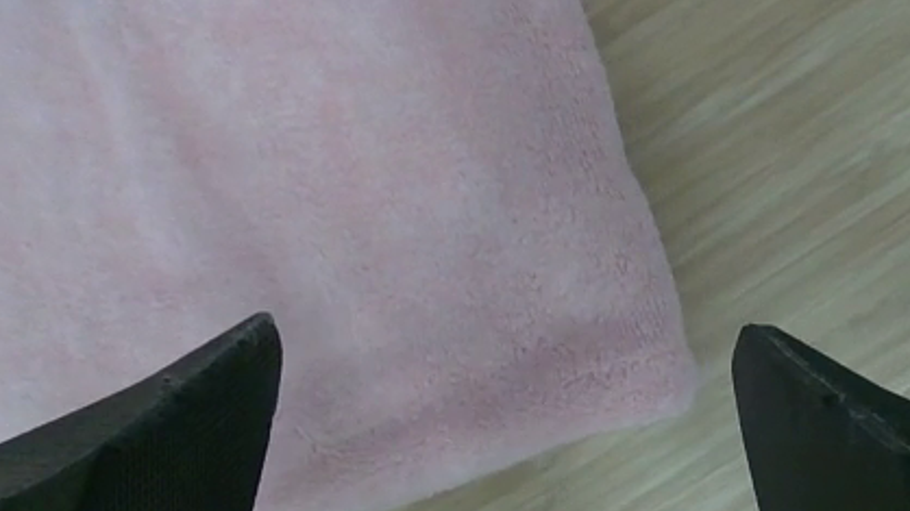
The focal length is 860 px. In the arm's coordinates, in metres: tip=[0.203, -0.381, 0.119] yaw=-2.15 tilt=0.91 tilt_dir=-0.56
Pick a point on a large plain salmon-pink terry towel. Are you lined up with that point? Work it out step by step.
Large plain salmon-pink terry towel: pixel (305, 92)
Spot straight below the gripper: (526, 314)
Gap right in the image: about -0.063 m
Gap up in the image: about 0.063 m
Image right, in the arm's axes = (cos(yaw), sin(yaw)) = (cos(-2.15), sin(-2.15)) = (-0.547, -0.837)
Image up, in the arm's axes = (-sin(yaw), cos(yaw)) = (0.837, -0.547)
Move = gap right * image right + gap up * image up = -0.063 * (-0.547, -0.837) + 0.063 * (0.837, -0.547) = (0.087, 0.018) m
Goal = tip + move = (0.203, -0.381) + (0.087, 0.018) = (0.290, -0.363) m
Length of the move = sqrt(0.087^2 + 0.018^2) = 0.089 m
Lined up (within 0.02 m)? 0.089 >= 0.02, so no
